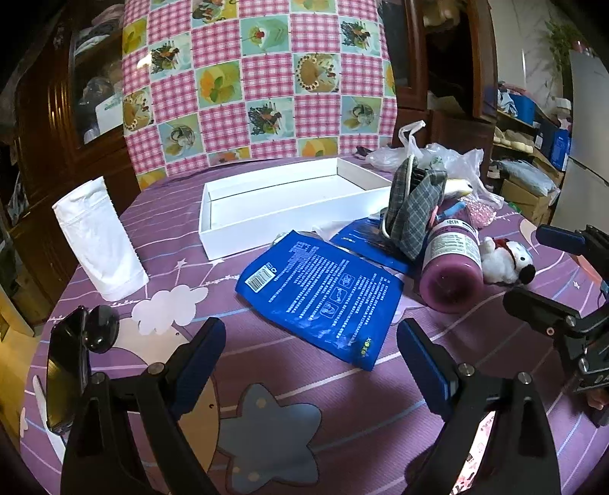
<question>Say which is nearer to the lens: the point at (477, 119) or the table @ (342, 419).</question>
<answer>table @ (342, 419)</answer>
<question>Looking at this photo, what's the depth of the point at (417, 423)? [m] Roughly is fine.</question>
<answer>0.11</answer>
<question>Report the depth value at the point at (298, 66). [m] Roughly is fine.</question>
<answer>0.44</answer>
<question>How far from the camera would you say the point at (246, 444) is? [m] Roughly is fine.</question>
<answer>0.11</answer>
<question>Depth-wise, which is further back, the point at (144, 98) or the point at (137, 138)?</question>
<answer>point at (137, 138)</answer>
